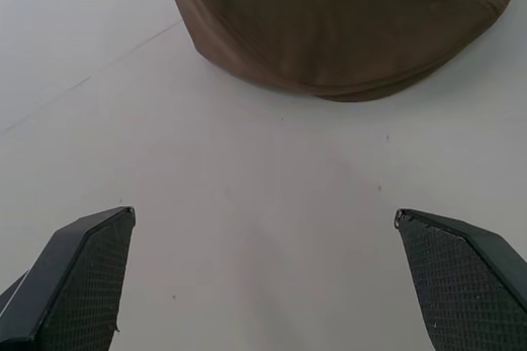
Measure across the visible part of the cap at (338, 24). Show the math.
Actual size ≈ 18.2 cm
Opposite edges: (184, 24), (493, 24)
Apparent size = 493 - 184 = 309 px
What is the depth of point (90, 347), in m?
0.072
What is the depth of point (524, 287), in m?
0.063
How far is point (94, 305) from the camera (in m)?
0.074
